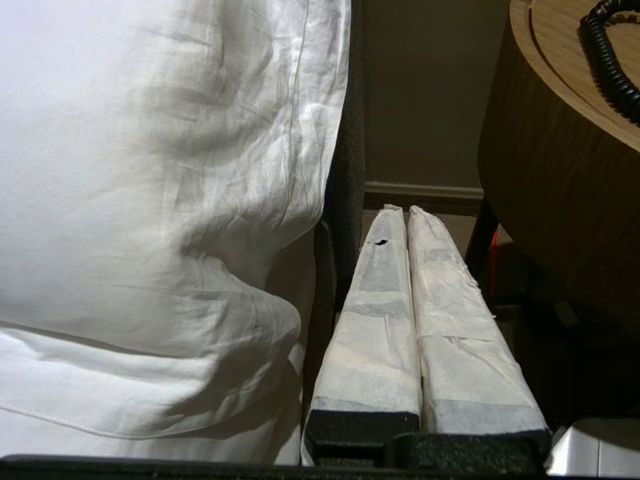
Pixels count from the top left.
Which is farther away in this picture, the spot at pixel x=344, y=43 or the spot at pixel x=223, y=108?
the spot at pixel x=344, y=43
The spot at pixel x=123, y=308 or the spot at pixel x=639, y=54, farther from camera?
the spot at pixel x=639, y=54
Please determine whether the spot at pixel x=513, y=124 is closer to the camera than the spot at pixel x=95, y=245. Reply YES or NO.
NO
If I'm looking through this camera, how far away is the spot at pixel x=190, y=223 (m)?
about 0.221 metres
